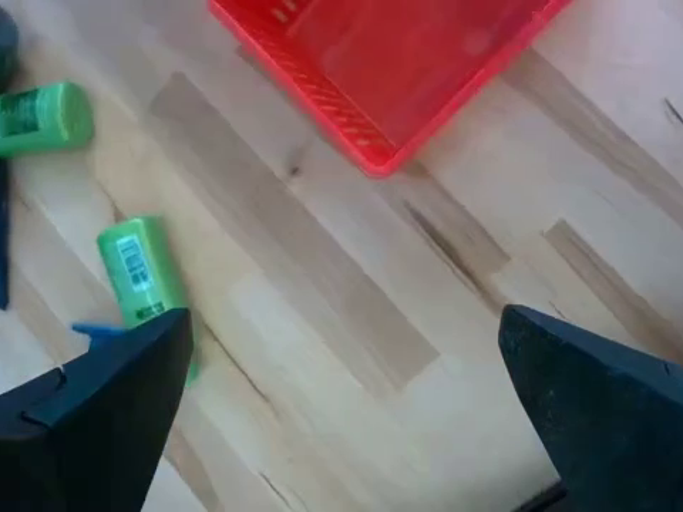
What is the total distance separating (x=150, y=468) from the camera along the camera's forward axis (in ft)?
0.27

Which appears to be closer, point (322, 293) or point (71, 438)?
point (71, 438)

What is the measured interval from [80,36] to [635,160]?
1.031 ft

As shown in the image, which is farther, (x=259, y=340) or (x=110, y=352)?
(x=259, y=340)

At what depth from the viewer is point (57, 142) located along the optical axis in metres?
0.26

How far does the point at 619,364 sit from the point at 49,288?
0.33 metres

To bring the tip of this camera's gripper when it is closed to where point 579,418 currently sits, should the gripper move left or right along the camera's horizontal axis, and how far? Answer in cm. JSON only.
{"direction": "right", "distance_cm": 3.8}

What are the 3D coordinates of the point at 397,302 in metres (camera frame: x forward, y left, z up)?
(0.244, -0.029, -0.024)

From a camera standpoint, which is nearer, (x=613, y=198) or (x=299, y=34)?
(x=613, y=198)

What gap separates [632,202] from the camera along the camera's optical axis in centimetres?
21.5

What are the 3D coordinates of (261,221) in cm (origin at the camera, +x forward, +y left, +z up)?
(25.8, 4.5, 2.0)

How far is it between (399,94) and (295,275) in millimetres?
109

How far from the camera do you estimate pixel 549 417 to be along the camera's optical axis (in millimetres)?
93

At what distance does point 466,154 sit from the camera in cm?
23.0

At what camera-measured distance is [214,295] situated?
0.27 metres

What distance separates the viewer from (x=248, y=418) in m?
0.27

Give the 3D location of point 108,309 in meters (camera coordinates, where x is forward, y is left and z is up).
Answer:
(0.288, 0.150, -0.034)

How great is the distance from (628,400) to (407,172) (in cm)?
17.6

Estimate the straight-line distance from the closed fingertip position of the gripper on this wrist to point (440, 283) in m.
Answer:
0.14

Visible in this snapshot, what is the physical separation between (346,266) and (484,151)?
0.294 feet

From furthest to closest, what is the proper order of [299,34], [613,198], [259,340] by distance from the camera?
1. [259,340]
2. [299,34]
3. [613,198]

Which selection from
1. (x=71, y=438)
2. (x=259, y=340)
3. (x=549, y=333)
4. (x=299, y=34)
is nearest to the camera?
(x=71, y=438)

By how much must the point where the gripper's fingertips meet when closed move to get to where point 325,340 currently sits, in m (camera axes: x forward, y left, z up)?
(0.146, 0.013, -0.028)

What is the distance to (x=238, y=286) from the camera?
0.870 ft

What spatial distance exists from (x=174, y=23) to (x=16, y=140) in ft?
0.39

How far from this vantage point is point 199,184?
26.5 cm

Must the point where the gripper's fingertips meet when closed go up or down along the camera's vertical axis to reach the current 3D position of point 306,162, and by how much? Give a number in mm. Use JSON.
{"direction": "up", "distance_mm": 68}
